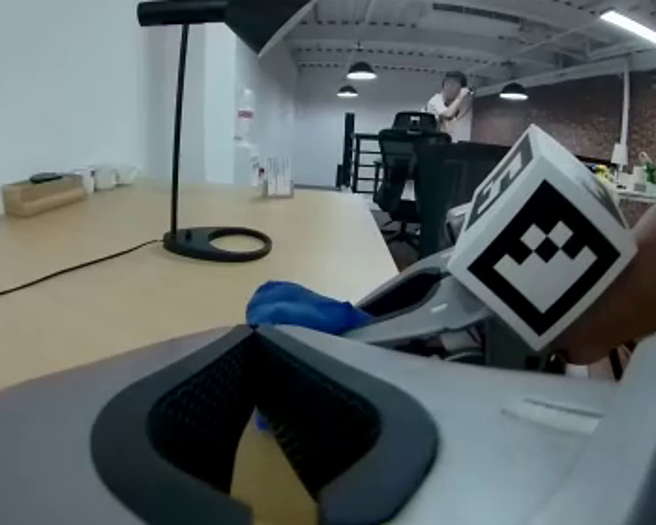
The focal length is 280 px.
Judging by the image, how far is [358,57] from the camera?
13.872 feet

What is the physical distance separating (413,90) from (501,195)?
544.9 centimetres

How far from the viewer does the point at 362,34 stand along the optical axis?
3.804 meters

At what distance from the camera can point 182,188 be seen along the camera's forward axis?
982 millimetres

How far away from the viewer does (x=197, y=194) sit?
924 mm

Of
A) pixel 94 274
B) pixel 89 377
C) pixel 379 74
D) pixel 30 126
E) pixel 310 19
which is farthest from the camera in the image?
pixel 379 74

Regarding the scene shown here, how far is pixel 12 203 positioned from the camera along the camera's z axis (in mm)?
459

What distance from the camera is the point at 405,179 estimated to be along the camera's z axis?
7.053ft

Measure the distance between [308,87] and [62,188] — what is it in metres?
4.858

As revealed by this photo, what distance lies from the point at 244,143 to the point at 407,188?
135.1 centimetres

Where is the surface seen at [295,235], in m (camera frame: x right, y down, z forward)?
(-0.076, -0.063, 0.674)

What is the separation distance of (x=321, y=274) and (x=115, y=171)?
2.905 ft

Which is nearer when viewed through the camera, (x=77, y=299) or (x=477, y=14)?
(x=77, y=299)

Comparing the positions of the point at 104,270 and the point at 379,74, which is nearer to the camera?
the point at 104,270

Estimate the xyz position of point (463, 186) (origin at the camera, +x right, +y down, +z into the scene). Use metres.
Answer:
(0.359, -0.180, 0.723)

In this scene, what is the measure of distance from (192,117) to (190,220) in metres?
0.875

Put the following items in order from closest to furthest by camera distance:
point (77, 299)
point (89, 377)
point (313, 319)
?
point (89, 377), point (313, 319), point (77, 299)

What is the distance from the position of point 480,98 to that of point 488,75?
0.440m

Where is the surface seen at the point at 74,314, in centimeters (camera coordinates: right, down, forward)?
(-33.4, 9.3, 29.5)

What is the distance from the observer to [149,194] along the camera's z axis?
855mm

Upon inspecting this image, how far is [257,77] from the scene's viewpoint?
2864mm

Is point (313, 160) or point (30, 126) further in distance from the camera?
point (313, 160)

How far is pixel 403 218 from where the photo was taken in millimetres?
2305
